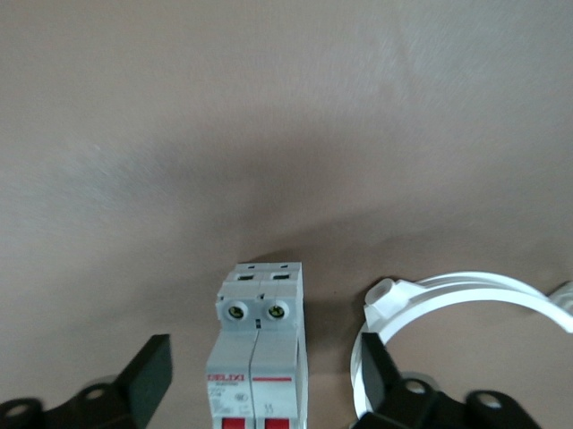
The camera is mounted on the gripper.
- Would you say pixel column 55, row 323 sits under 20 in away from the camera? True or false?
= true
- Which one is more distant from the lens: pixel column 414, row 409 or pixel column 500, row 389?
= pixel column 500, row 389
- Is pixel column 378, row 265 at less than 10 in from the camera? True or false?
= true
- At what distance from the camera does pixel column 166, row 155 appear? Answer in inches. Leave out the unit.
= 7.1
- how far is pixel column 166, row 155 from pixel column 414, row 409 in real life
Answer in inches. Leave out the unit.
= 6.1
- Can you measure pixel column 55, row 323 to pixel column 500, row 389? Answer in inches. Leave out the unit.
= 10.9
- Guess how far pixel column 98, row 214 is from the lens. Answer in inches. Leave out the unit.
= 7.6
